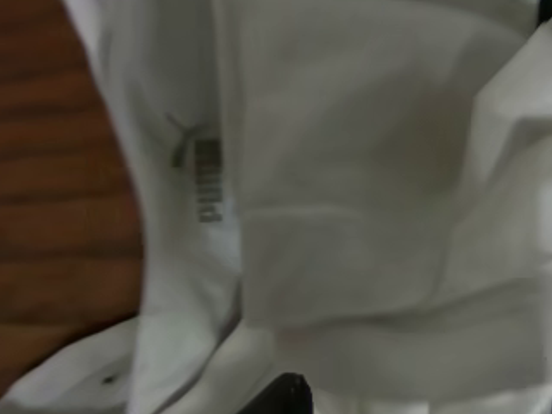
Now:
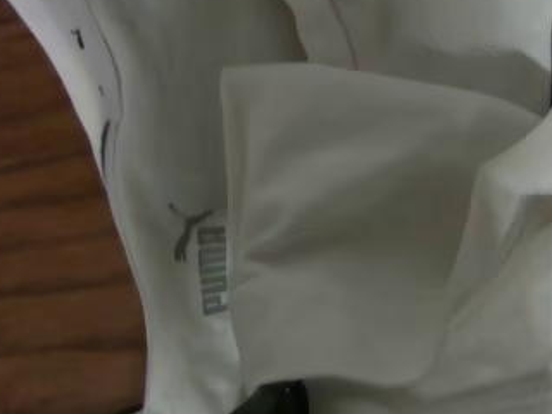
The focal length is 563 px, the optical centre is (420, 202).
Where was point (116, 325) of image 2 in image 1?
[115, 232]
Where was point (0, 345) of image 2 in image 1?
[2, 250]
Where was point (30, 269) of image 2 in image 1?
[31, 177]
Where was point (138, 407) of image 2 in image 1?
[135, 314]
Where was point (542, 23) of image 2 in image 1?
out of view
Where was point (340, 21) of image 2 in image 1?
out of view
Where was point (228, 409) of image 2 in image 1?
[223, 309]
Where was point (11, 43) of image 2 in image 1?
out of view
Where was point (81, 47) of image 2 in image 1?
out of view
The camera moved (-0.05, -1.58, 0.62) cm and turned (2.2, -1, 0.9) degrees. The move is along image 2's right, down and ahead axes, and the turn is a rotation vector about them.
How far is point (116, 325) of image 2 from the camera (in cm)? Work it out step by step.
In image 1: (115, 232)
Lens distortion: small
Corrected for the turn = (115, 232) rotated by (-2.2, 1, -0.9) degrees = (127, 258)
Parallax in y = 258 - 325 = -67 px
Pixels from centre = 258 - 202 = 56 px
Depth = (focal length * move down - pixels from centre * move ahead) / parallax = (563 * (-1.58) - 56 * 0.62) / (-67) = (-889.54 - 34.72) / (-67) = -924.26 / (-67) = 13.8 cm
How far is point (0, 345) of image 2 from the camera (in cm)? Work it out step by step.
In image 1: (2, 250)
Lens distortion: too large to triangulate
Estimated depth ≈ 13.6 cm
